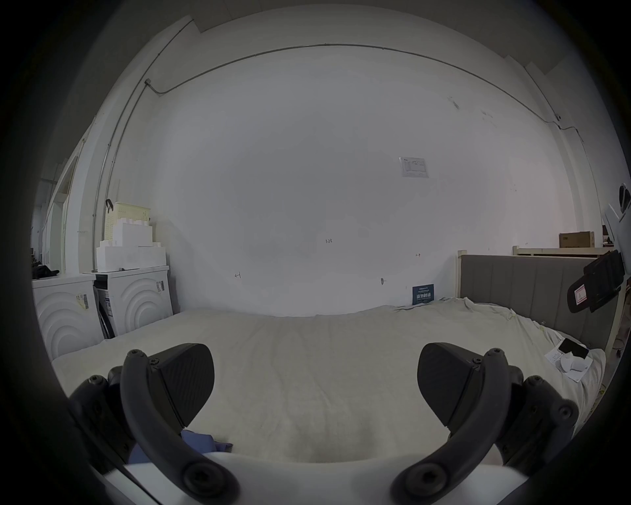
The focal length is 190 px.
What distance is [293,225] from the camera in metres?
1.207

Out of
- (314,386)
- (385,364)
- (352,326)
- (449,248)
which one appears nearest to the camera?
(314,386)

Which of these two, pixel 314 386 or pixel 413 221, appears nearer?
pixel 314 386

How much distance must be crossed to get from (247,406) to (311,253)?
94.6 cm

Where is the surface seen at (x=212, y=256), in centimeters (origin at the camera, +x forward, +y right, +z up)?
(124.2, -76.2, -2.5)

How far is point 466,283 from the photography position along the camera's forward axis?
0.965 m

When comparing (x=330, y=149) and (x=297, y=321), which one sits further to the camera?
(x=330, y=149)

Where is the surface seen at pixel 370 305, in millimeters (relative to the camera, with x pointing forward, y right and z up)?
(1179, 361, -350)

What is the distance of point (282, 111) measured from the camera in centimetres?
119.4

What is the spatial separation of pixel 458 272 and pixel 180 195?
88.64 inches

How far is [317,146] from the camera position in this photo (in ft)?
3.906

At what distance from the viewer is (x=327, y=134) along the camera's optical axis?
3.886 ft

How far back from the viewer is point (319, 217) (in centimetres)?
119.8

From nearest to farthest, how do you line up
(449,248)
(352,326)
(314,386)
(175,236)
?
1. (314,386)
2. (352,326)
3. (449,248)
4. (175,236)

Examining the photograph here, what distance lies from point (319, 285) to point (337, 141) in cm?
101.9

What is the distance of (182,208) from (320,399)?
159.9 cm

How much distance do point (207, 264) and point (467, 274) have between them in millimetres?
1829

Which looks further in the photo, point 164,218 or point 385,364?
point 164,218

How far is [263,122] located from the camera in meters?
1.204

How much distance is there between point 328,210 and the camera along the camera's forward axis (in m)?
1.194

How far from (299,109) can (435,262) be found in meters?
1.553

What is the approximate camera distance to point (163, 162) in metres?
1.267

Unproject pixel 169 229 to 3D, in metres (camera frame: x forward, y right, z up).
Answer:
(1.269, -1.262, 0.205)
